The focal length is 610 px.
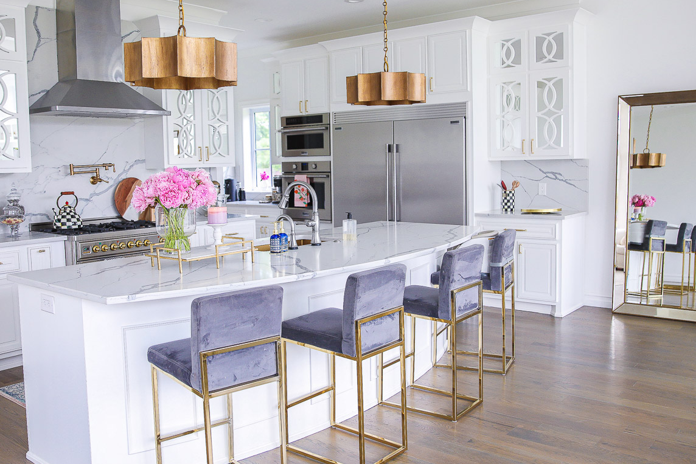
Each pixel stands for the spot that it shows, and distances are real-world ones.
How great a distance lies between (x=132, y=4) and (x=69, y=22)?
738mm

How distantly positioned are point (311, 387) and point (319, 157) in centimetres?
359

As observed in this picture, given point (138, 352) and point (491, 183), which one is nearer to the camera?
point (138, 352)

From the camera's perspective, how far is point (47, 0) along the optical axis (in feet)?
15.2

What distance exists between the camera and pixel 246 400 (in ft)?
9.33

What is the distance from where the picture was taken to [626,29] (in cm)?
526

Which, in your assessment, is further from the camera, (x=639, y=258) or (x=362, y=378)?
(x=639, y=258)

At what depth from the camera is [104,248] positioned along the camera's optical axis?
4.44 m

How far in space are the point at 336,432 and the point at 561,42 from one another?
3886 mm

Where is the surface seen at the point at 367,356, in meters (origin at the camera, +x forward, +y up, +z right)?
(2.68, -0.54, 0.08)

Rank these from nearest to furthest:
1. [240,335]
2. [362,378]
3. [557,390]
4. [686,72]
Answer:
1. [240,335]
2. [362,378]
3. [557,390]
4. [686,72]

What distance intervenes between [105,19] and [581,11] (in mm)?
3884

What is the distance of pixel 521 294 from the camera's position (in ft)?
17.9

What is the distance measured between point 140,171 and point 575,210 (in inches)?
155

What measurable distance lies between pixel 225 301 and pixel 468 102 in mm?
3784

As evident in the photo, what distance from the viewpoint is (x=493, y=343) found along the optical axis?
4.47m

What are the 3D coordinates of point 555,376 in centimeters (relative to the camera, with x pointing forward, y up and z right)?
(386, -89, 127)

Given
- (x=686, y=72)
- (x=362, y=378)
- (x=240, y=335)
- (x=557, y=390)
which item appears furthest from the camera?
(x=686, y=72)

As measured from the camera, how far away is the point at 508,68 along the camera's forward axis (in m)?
5.52

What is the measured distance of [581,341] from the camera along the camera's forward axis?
458cm

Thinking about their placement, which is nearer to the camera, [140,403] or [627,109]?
[140,403]

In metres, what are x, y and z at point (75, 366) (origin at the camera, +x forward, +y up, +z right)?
(2.50, -0.55, -1.13)

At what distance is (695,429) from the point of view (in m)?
3.12
